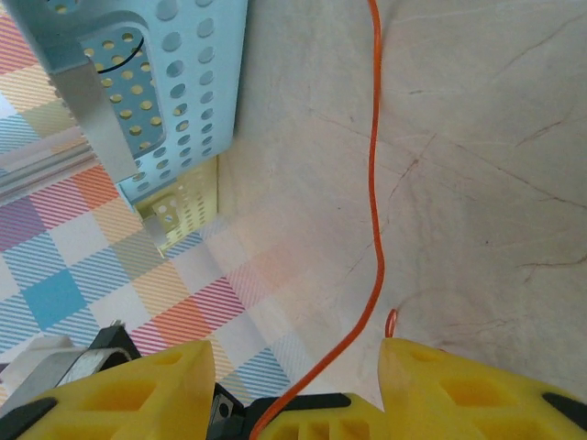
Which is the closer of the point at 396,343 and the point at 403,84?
the point at 396,343

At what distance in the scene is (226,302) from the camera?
29.70 inches

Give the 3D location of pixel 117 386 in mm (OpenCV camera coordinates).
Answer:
(-34, 33, 72)

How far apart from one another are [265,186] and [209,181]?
11.0 cm

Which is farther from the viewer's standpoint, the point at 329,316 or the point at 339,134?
the point at 329,316

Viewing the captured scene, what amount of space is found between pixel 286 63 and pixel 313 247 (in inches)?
4.71

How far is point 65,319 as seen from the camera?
0.681 meters

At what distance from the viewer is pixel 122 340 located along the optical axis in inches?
4.52

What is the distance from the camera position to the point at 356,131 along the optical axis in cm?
13.9

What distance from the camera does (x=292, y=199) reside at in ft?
0.745

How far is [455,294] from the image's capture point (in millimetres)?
138

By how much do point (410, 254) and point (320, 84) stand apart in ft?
0.256

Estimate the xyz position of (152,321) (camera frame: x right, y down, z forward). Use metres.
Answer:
(-0.271, 0.199, 0.713)

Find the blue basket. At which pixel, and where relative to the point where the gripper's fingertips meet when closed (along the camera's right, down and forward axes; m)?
[184, 82], offset (-0.049, -0.098, 0.070)

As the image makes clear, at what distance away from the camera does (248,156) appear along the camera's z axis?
25.5 centimetres

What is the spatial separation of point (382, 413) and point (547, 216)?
0.259ft

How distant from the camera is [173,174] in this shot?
0.772 ft

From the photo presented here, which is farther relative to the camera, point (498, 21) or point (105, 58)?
point (105, 58)
